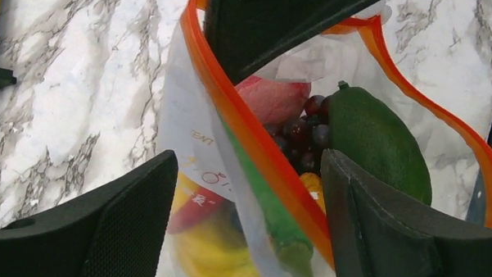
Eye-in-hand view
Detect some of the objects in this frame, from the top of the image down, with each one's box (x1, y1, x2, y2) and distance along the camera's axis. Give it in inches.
1. red fruit: [236, 75, 311, 124]; 10.0 in
2. green avocado: [328, 81, 432, 205]; 8.2 in
3. dark red grape: [283, 119, 311, 147]; 9.9 in
4. dark red grape: [312, 125, 330, 151]; 9.3 in
5. dark red grape: [296, 151, 319, 175]; 9.5 in

